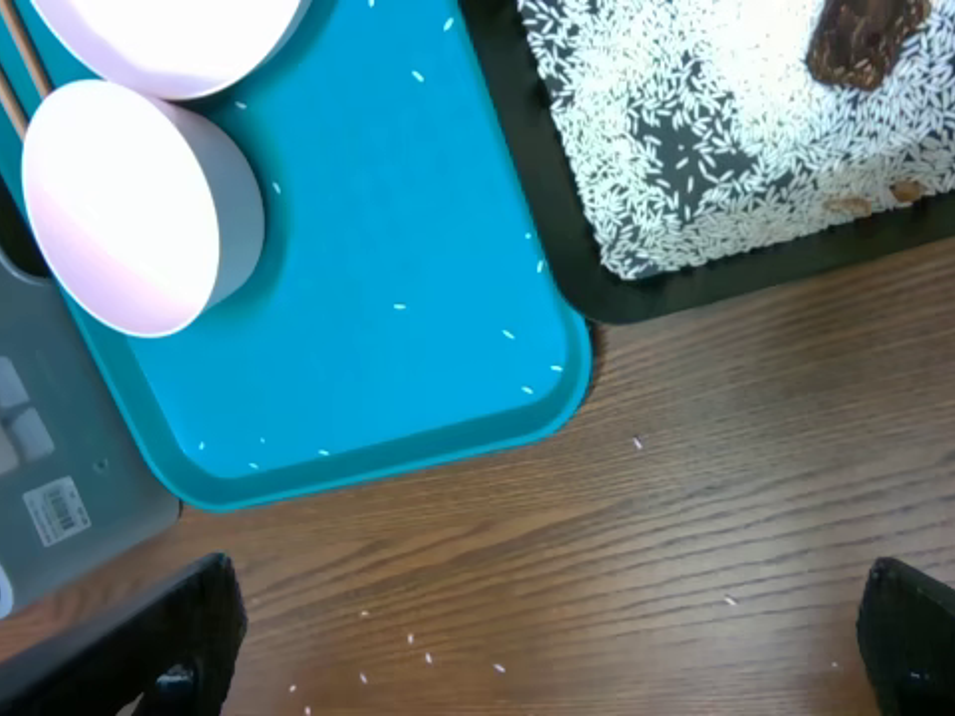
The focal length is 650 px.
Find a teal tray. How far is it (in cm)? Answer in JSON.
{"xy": [390, 358], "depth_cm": 33.5}
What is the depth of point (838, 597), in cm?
30.4
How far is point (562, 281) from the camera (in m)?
0.273
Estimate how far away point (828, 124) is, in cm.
24.2
